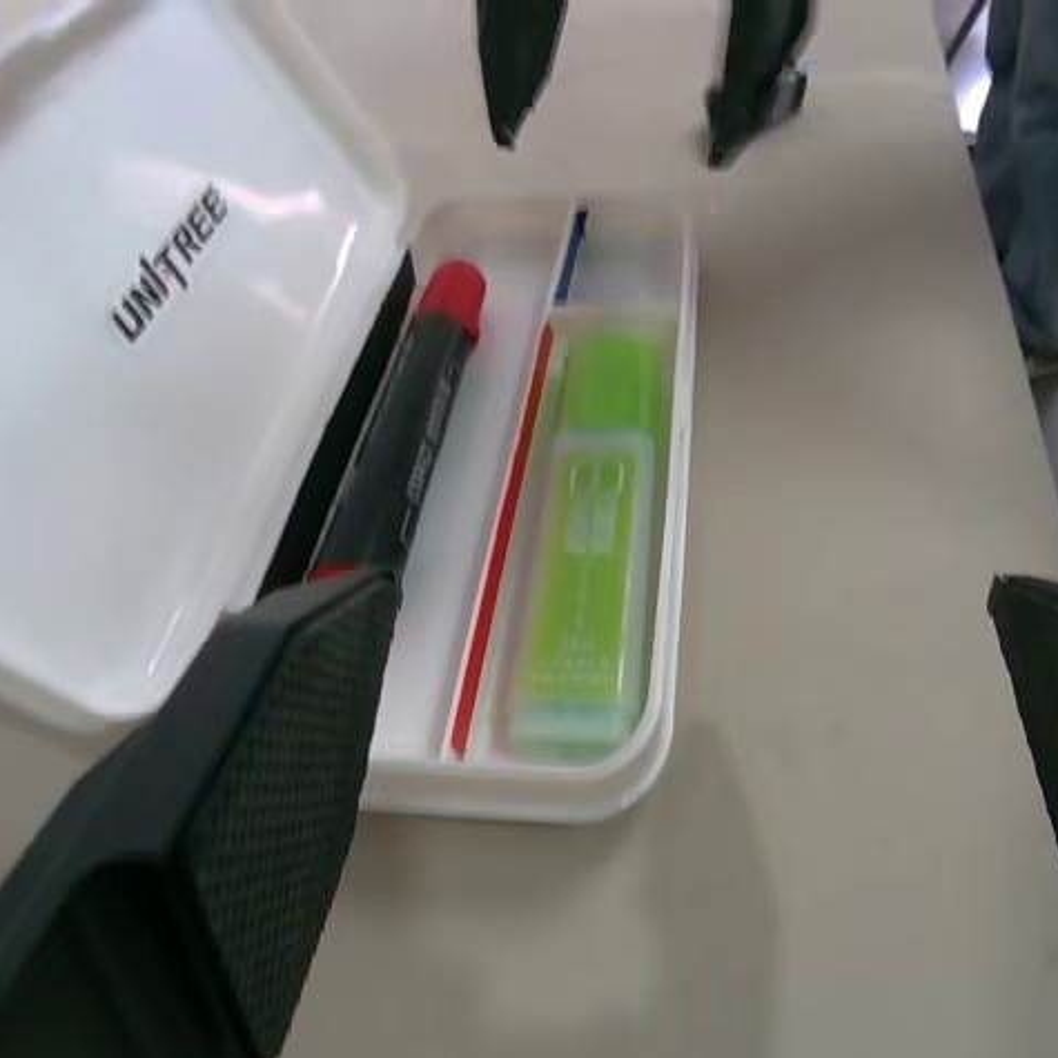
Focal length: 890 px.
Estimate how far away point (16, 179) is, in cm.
16.0
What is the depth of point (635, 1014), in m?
0.142
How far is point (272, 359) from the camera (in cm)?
20.5
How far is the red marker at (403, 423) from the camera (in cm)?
22.2
